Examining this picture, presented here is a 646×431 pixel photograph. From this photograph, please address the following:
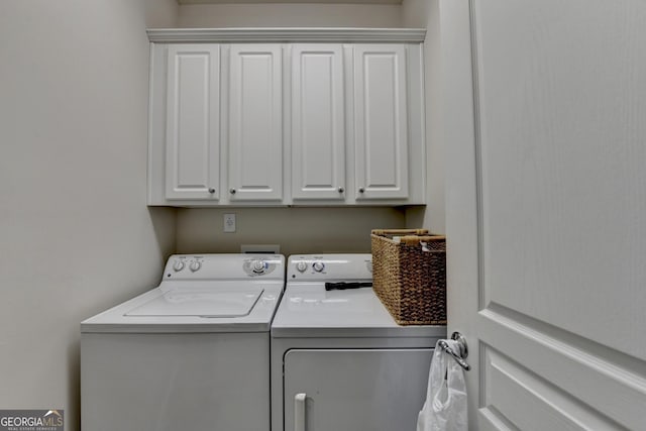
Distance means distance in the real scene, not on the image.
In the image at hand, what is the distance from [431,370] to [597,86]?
0.75 m

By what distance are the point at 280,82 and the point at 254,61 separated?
19 cm

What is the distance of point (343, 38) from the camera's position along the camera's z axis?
5.26 ft

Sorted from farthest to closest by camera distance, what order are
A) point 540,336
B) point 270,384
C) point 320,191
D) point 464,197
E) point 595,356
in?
1. point 320,191
2. point 270,384
3. point 464,197
4. point 540,336
5. point 595,356

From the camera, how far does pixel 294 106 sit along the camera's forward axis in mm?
1602

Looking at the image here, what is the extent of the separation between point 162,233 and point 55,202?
768 millimetres

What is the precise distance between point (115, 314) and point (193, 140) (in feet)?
3.16

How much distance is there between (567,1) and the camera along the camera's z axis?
1.44 feet

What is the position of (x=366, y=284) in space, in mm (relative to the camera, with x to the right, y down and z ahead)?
(247, 386, 1556)

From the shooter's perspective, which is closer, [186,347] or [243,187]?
[186,347]

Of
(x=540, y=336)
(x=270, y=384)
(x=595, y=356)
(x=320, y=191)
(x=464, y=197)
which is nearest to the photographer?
(x=595, y=356)

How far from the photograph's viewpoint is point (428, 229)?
1.54m

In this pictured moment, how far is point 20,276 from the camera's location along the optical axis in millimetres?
856

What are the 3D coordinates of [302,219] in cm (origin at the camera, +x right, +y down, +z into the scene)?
(-14, 3, 193)

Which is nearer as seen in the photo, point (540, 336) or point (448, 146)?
point (540, 336)

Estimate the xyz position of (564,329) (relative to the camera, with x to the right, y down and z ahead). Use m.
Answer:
(0.39, 0.18, 0.45)

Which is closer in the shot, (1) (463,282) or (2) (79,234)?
(1) (463,282)

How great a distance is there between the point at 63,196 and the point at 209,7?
1.67 meters

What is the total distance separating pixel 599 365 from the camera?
1.28 feet

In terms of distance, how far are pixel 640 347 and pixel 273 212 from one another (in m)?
1.74

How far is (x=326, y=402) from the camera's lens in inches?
37.5

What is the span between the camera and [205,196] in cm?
159

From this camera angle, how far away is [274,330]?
0.97m
